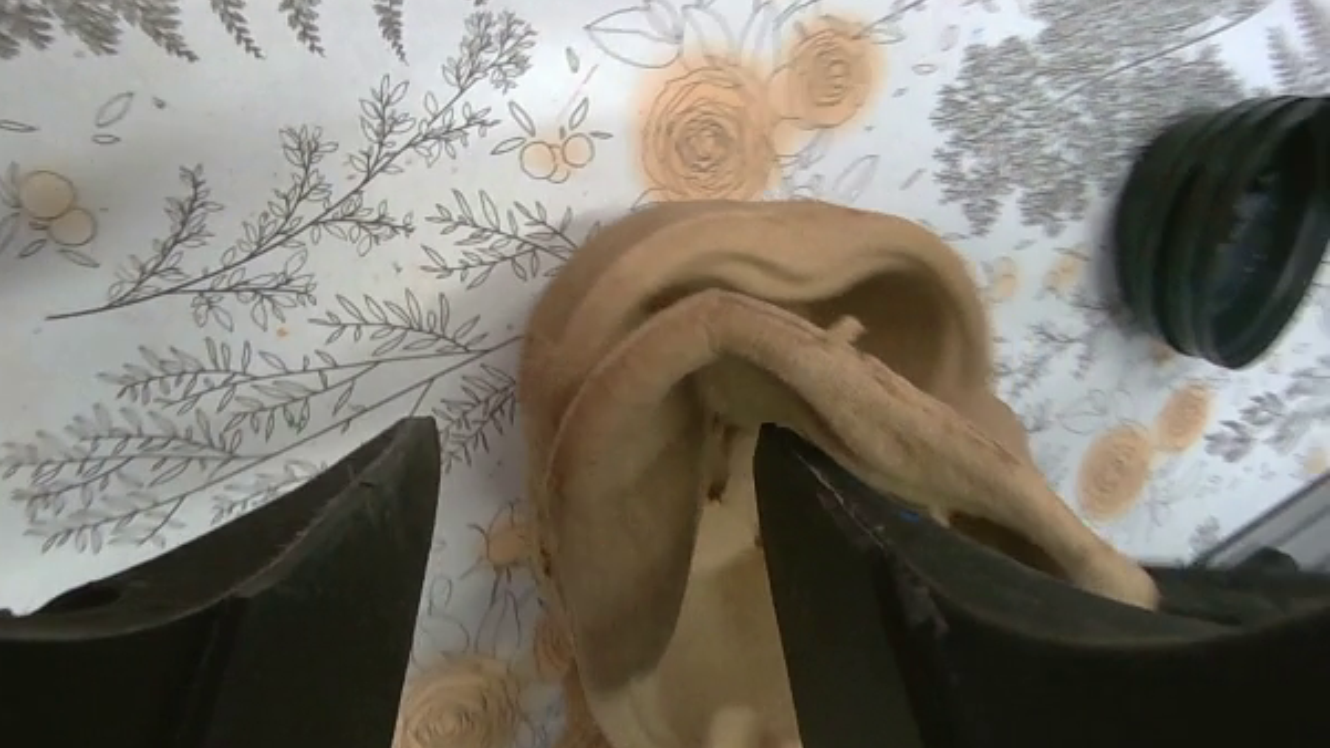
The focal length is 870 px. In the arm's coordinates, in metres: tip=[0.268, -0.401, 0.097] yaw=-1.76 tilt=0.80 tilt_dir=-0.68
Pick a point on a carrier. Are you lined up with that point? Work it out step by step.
Carrier: at (799, 421)
Where the gripper would land if it went straight down: (596, 444)
Error right in the picture ≈ 0.029 m
Error up in the picture ≈ 0.004 m
Picture right, in the arm's axes = (cos(yaw), sin(yaw)) = (cos(-1.76), sin(-1.76)) = (-0.188, -0.982)
Picture up, in the arm's axes = (-sin(yaw), cos(yaw)) = (0.982, -0.188)
Move = error right * picture right + error up * picture up = 0.029 * (-0.188, -0.982) + 0.004 * (0.982, -0.188) = (-0.002, -0.029) m
Target = tip + move = (0.268, -0.401) + (-0.002, -0.029) = (0.266, -0.430) m
Distance to move = sqrt((-0.002)^2 + (-0.029)^2) = 0.029 m
Lined up (within 0.02 m)? 0.029 >= 0.02, so no
